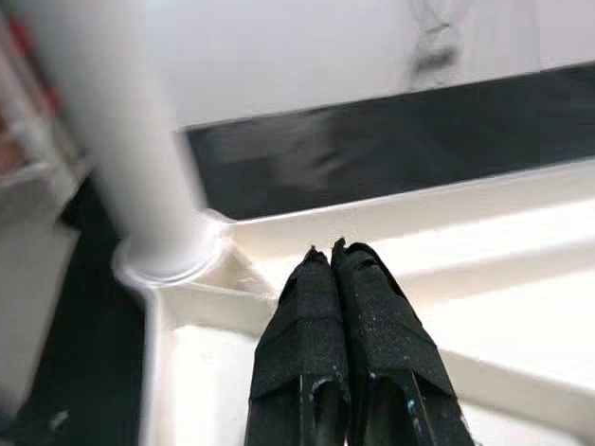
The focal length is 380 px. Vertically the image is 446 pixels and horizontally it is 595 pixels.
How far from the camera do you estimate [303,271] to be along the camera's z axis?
3.30 inches

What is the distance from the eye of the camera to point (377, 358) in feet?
0.199

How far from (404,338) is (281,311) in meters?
0.023

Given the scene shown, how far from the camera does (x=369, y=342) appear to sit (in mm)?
63

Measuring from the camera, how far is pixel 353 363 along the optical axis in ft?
0.208

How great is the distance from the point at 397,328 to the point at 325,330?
0.012 m

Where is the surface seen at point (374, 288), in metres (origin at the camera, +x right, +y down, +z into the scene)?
(0.015, 0.013, 0.074)

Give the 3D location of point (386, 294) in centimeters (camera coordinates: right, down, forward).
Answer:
(1.7, 1.4, 7.3)

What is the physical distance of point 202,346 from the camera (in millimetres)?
181

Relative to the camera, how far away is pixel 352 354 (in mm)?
64

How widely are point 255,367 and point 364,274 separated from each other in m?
0.029

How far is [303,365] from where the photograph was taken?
0.061 meters

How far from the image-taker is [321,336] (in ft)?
0.215
